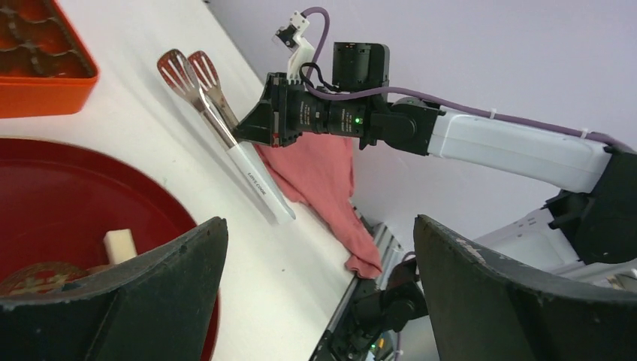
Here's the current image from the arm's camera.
Pixel 420,57 is how far from the camera? Pixel 420,57 sits about 67.1 cm away.
How far from the camera would you say pixel 261,27 is? 78.2 cm or so.
What is the distance between pixel 83,21 and pixel 509,79, measured point to point? Somewhere around 71.8 cm.
Figure out whether pixel 83,21 or pixel 11,183 is nearer the camera. The nearer one is pixel 11,183.
What's the length of the vector from pixel 581,119 to pixel 73,142? ~80.6 cm
which is nearer, pixel 509,79 or pixel 73,142 pixel 73,142
What's the range from the camera to pixel 581,119? 60.5 cm from the camera.
I need the actual distance from pixel 420,57 to pixel 11,183, not the on-screen one. The distance is about 66.7 cm.
